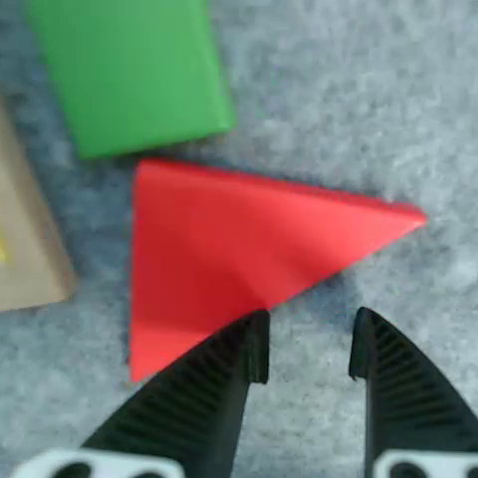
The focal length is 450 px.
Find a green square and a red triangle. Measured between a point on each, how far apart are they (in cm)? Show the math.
Green square: pixel (134, 65), depth ≈ 9.1 cm
Red triangle: pixel (230, 244), depth ≈ 10.7 cm
Difference in the image plane ≈ 4.0 cm
Depth difference = 10.7 − 9.1 = 1.6 cm
Straight-line distance = √(difference in the image plane² + depth difference²) = √(4.0² + 1.6²) = 4.3 cm
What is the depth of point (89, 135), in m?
0.10
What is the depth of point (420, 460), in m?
0.07
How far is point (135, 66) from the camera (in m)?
0.09
